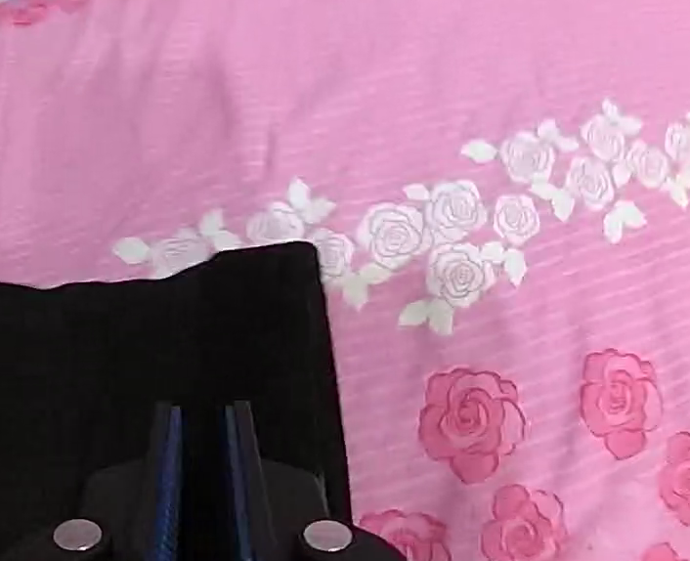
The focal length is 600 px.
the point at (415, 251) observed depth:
23 cm
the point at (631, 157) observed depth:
24 cm
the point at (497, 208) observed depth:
23 cm
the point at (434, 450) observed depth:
19 cm
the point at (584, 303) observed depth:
21 cm
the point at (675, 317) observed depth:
21 cm
